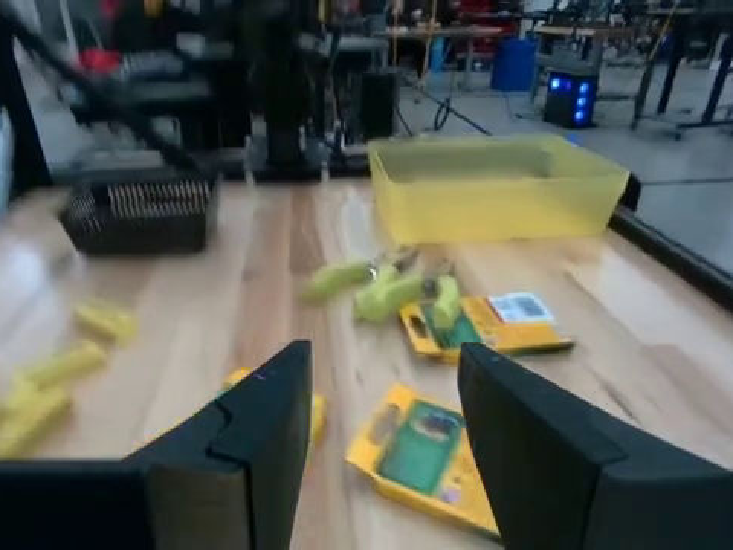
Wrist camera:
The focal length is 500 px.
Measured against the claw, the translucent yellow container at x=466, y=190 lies right.
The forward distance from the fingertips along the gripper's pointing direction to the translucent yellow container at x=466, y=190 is 15.7 inches.
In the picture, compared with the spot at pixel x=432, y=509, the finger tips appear higher.
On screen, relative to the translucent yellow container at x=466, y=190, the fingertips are lower.
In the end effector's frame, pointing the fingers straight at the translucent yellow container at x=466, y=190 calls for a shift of 4.6 inches right and 1.5 inches down.
